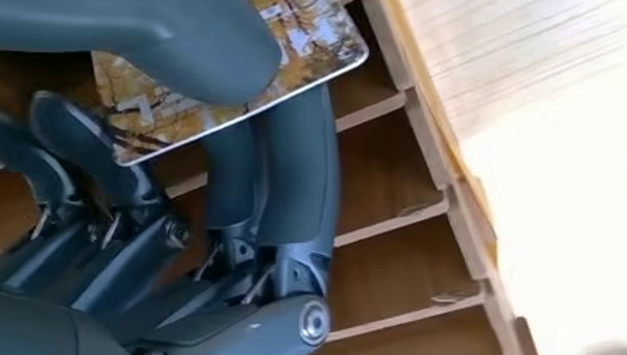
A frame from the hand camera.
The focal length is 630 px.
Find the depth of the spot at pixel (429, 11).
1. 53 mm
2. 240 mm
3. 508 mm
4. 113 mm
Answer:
2
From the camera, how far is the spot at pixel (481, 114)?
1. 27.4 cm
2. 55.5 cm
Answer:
1
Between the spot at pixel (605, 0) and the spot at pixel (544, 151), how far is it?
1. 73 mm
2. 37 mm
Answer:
1
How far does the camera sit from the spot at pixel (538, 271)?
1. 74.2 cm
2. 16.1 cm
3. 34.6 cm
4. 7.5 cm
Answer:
3
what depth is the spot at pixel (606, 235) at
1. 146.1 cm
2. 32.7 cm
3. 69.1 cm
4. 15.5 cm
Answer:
2
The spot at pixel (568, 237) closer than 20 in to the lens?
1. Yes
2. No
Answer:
1
